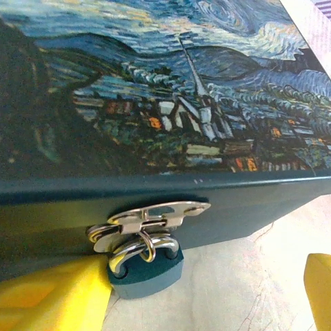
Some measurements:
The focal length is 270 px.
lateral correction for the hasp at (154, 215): Left.
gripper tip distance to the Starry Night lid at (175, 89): 6.1 centimeters.
